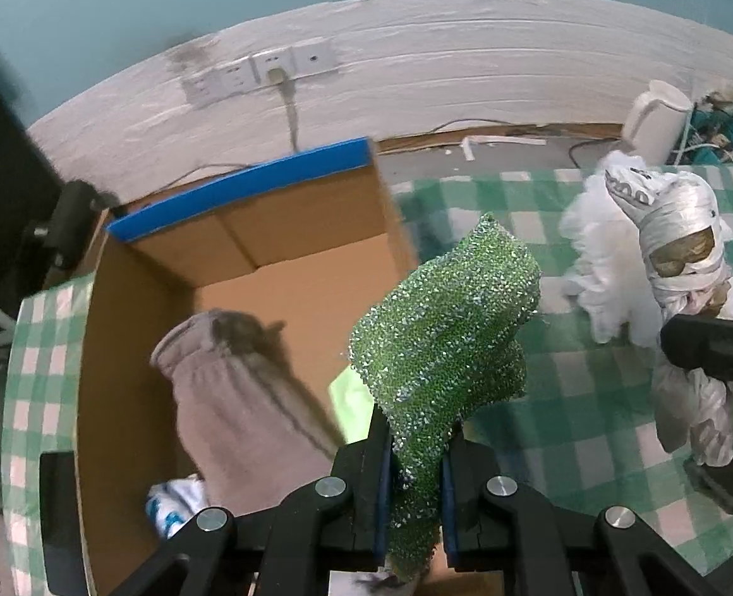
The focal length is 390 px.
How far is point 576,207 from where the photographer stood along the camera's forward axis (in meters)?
0.28

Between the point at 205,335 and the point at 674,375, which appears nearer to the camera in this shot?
the point at 674,375

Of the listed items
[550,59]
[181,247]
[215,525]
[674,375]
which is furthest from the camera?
[550,59]

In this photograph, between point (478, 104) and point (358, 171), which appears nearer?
point (358, 171)

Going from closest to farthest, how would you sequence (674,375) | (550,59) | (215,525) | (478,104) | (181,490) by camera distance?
(215,525), (674,375), (181,490), (550,59), (478,104)

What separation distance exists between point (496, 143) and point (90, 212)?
108.8cm

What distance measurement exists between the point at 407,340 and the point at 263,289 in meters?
0.26

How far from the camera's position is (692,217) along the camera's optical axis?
9.5 centimetres

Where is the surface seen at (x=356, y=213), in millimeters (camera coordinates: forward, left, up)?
(315, 9, 70)

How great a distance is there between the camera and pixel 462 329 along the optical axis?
0.345ft

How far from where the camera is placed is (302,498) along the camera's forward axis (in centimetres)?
7.5

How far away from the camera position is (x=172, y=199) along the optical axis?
26.0 centimetres

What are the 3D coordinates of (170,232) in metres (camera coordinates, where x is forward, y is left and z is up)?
(0.288, 0.162, 0.054)

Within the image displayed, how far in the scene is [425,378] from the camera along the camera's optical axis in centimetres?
9.9

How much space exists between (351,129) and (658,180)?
34.28 inches

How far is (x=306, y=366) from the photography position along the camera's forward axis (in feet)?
0.99

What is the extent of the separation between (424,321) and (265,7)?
787mm

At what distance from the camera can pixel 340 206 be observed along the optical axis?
0.30m

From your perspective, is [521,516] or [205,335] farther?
[205,335]

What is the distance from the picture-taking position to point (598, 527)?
5.8 cm

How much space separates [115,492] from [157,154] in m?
0.92

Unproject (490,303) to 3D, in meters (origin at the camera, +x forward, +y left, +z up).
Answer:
(0.111, -0.037, -0.002)

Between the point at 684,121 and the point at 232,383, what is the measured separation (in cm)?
105.0
